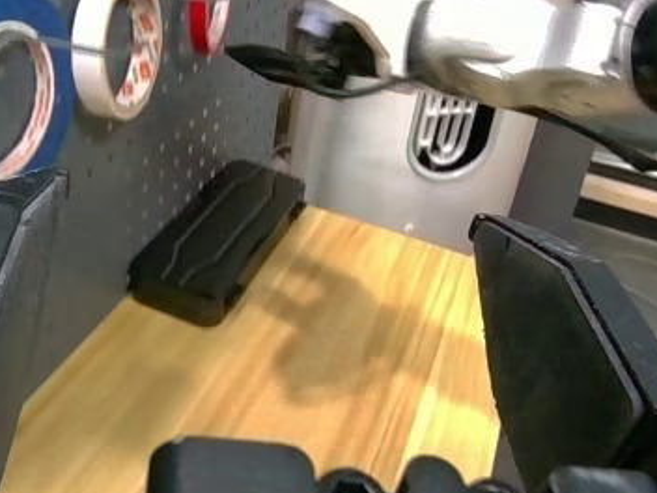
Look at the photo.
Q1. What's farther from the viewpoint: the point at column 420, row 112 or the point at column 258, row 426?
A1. the point at column 420, row 112

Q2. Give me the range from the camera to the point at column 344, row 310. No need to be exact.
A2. 59cm

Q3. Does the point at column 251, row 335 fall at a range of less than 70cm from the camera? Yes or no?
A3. yes

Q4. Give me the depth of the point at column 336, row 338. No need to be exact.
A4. 56cm

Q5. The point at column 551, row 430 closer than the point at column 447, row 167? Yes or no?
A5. yes

